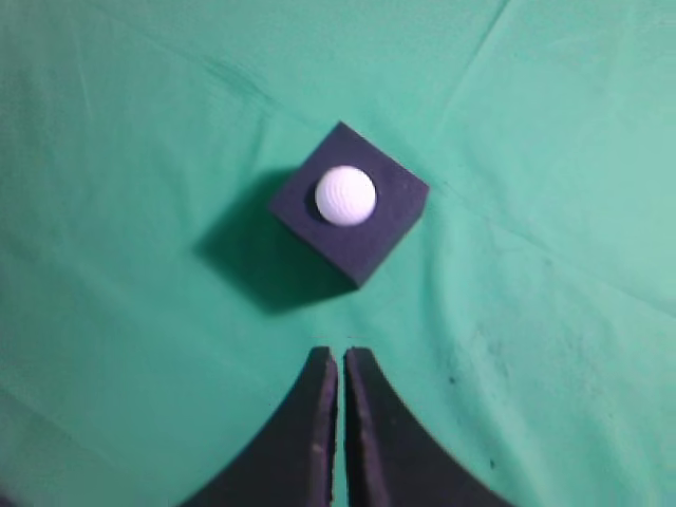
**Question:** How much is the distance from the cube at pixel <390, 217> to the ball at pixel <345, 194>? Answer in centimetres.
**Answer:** Best guess: 3.5cm.

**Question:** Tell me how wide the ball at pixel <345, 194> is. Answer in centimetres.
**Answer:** 4.1cm, roughly.

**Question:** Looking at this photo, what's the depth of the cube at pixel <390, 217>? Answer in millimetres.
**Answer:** The depth is 352mm.

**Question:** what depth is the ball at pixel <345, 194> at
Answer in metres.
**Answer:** The ball at pixel <345, 194> sits about 0.343m away.

